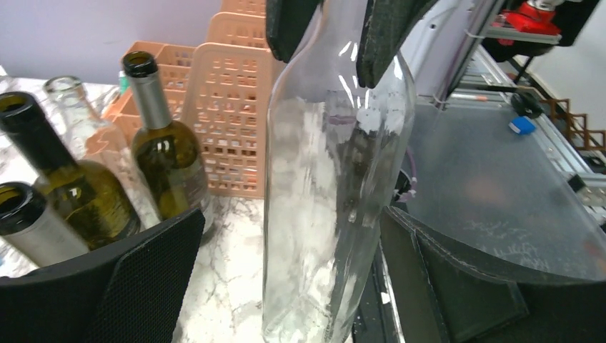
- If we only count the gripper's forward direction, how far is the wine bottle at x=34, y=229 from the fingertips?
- 0.9 cm
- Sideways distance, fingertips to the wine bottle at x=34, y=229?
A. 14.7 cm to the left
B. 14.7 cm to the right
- A. 14.7 cm to the left
